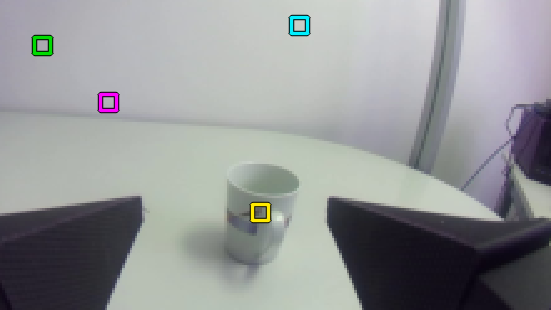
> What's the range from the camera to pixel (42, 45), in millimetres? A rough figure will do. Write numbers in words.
six hundred two millimetres
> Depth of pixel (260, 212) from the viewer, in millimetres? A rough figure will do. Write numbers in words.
two hundred ninety-eight millimetres
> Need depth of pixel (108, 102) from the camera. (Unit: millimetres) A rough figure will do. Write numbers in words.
seven hundred twelve millimetres
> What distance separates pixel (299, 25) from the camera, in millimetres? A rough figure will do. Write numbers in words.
seven hundred forty millimetres
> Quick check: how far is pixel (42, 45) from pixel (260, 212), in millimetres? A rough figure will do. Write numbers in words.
seven hundred fifty-six millimetres
